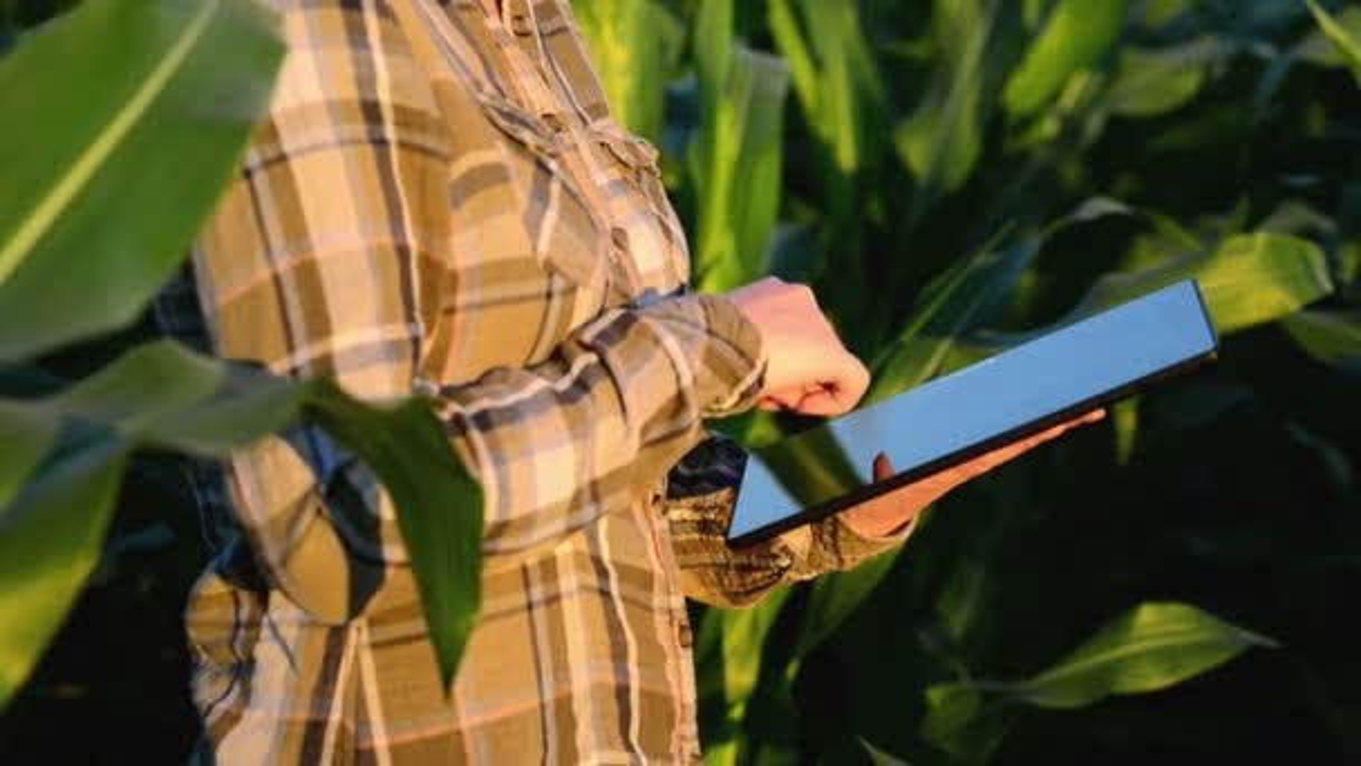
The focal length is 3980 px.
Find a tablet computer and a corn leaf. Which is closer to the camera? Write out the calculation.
Tablet computer: at (974, 410), depth ≈ 175.9 cm
Corn leaf: at (1138, 657), depth ≈ 261.4 cm
Compare the depths: 175.9 < 261.4
Closer: tablet computer
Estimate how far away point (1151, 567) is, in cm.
315.5
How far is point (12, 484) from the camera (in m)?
1.461
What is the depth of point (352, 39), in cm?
166.8
